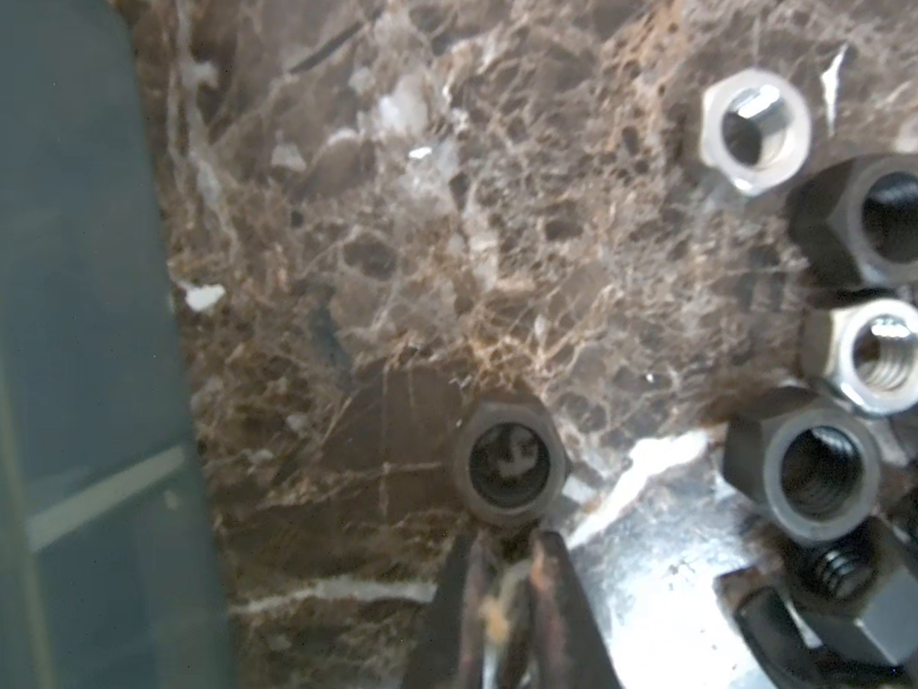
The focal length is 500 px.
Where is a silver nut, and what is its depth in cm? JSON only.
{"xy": [867, 344], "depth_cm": 10.3}
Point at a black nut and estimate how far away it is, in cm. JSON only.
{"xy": [872, 210], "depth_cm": 10.3}
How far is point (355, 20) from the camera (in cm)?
10.1
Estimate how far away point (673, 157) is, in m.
0.10
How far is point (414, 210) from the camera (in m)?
0.10
